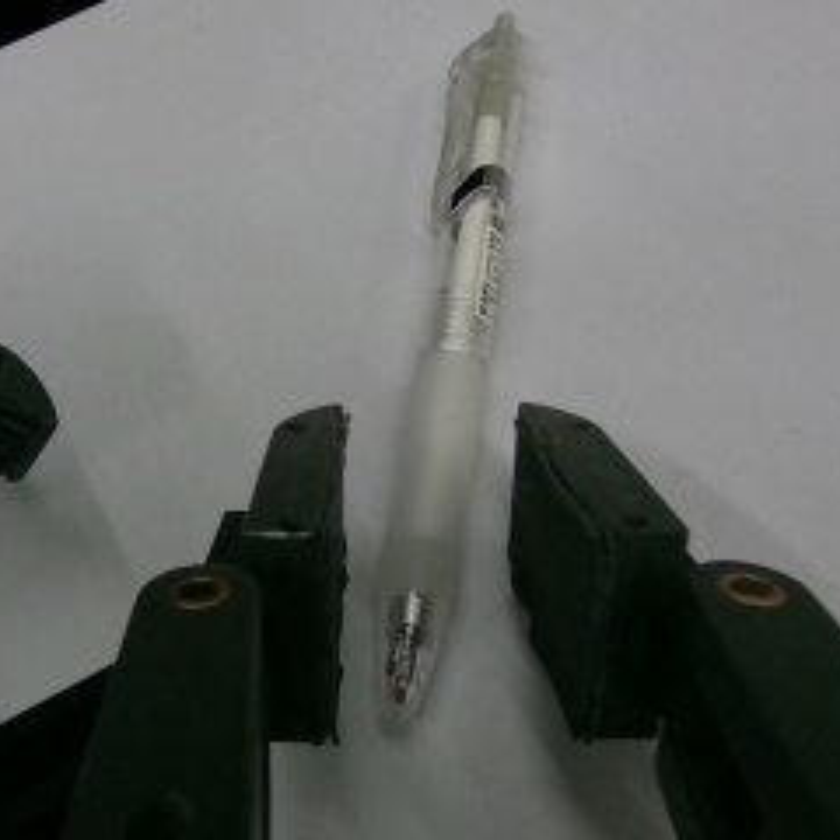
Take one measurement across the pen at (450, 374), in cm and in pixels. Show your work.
Actual span ≈ 1.1 cm
Edge pixels: (419, 370), (488, 379)
Span in the image = sqrt((488 - 419)^2 + (379 - 370)^2) = 70 px
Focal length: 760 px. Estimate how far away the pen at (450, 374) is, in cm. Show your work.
Distance = focal length * actual span / span in the image = 760 * 1.1 / 70 = 11.9 cm
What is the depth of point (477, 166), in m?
0.141
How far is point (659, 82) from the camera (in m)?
0.161
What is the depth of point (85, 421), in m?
0.137
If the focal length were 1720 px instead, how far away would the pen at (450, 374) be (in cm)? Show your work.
Distance = focal length * actual span / span in the image = 1720 * 1.1 / 70 = 27.0 cm
